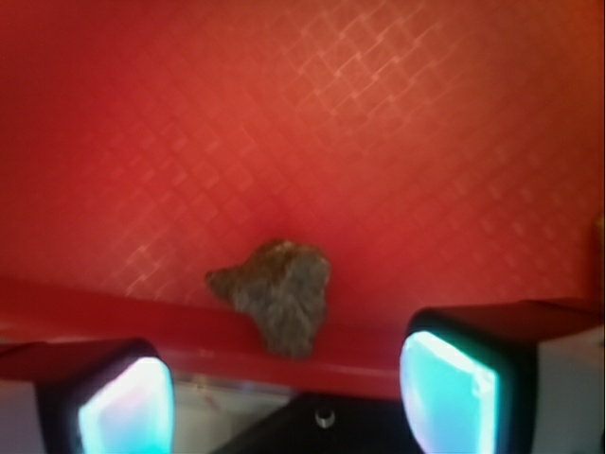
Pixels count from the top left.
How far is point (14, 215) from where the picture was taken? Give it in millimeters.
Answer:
about 116 mm
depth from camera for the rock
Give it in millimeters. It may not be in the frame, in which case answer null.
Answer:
about 85 mm
